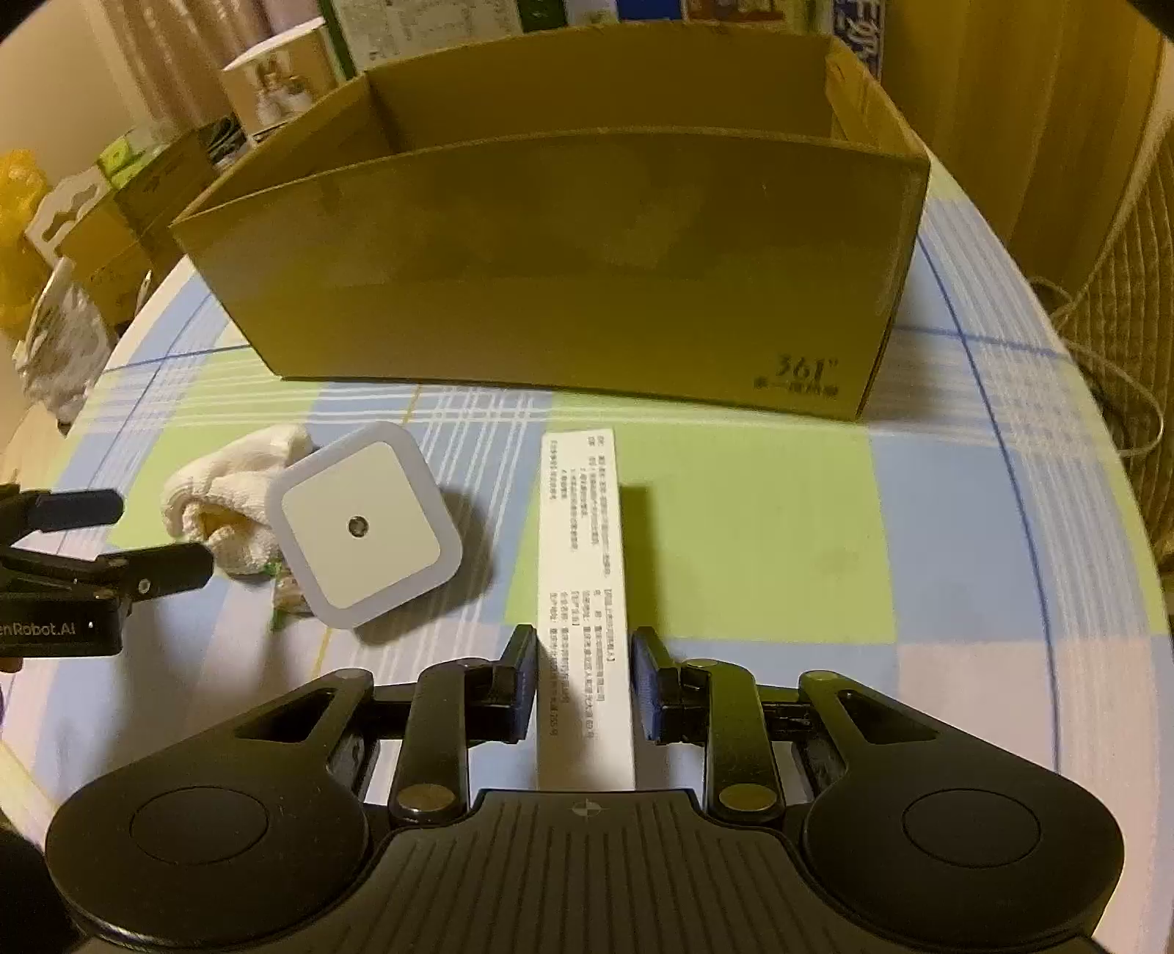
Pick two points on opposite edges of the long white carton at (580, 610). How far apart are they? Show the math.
Real span ≈ 2.2 cm
Opposite edges: (537, 612), (626, 609)
Apparent span = √((626 - 537)² + (612 - 609)²) = 89 px
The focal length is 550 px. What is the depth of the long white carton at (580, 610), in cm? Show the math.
Depth = focal length × real span / apparent span = 550 × 2.2 / 89 = 13.6 cm
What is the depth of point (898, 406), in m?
0.226
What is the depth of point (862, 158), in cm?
12.0
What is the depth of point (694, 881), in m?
0.044
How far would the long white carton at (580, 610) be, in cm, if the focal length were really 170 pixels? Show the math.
Depth = focal length × real span / apparent span = 170 × 2.2 / 89 = 4.2 cm
